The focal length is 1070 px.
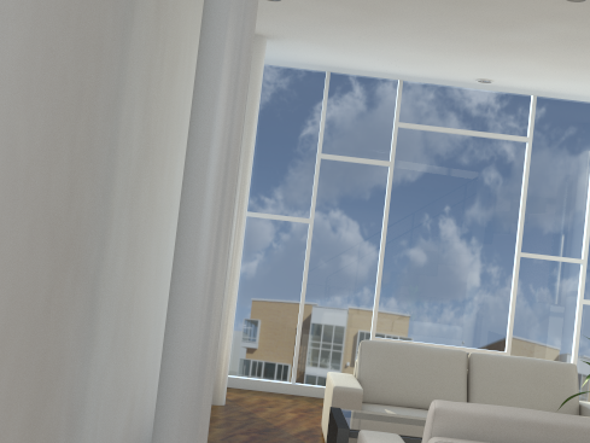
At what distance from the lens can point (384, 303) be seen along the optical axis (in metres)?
7.97

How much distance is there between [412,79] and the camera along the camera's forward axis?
790 cm

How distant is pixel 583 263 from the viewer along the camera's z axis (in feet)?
26.3

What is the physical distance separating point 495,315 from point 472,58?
207cm

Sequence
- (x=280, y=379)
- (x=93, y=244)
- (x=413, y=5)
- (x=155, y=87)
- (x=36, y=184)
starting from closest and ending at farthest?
1. (x=36, y=184)
2. (x=93, y=244)
3. (x=155, y=87)
4. (x=413, y=5)
5. (x=280, y=379)

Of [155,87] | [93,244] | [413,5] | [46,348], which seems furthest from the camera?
[413,5]

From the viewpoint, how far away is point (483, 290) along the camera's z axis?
800 cm

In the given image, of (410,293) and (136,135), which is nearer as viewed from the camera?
(136,135)

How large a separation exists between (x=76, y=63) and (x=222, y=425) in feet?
13.6

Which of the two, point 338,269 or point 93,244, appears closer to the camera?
point 93,244

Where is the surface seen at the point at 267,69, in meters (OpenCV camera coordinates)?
(-0.21, -1.14, 7.99)

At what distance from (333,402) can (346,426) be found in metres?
0.98

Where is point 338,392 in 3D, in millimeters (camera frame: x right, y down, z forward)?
(226, 894, 5609)

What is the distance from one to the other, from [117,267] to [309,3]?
10.2 feet

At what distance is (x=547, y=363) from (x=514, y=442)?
2800mm

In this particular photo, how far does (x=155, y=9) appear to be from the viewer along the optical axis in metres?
3.37

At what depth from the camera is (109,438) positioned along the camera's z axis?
3482 millimetres

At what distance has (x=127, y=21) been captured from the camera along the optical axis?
9.22 ft

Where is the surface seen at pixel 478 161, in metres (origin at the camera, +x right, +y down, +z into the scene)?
(1.37, -0.45, 8.03)

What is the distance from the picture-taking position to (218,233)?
2811 mm

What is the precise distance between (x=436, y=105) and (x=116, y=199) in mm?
5330

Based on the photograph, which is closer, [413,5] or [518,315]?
[413,5]

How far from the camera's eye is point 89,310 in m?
2.75
